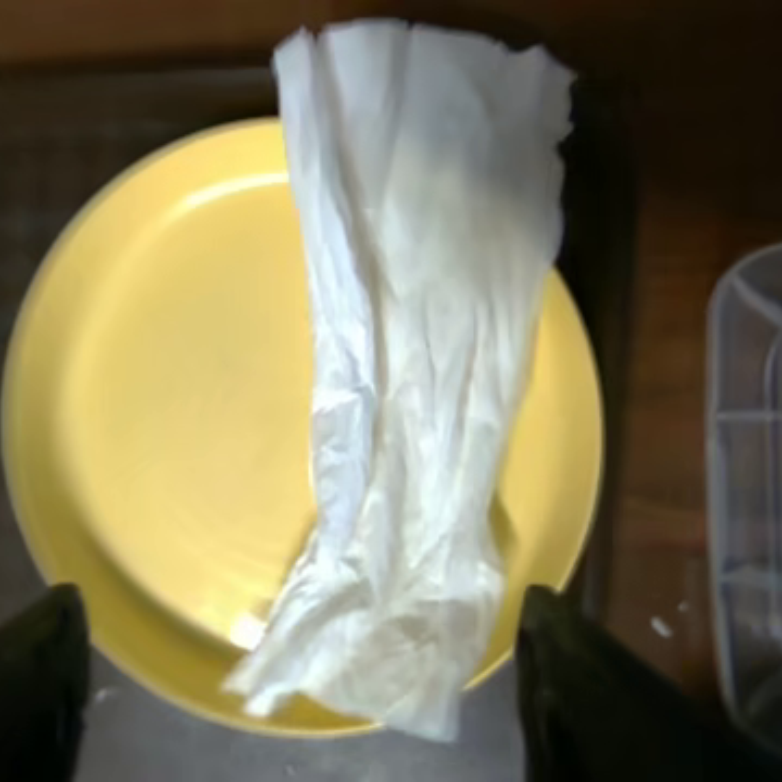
Prompt: how much distance between gripper fingers and the yellow plate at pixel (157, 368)
Response: Looks like 16 centimeters.

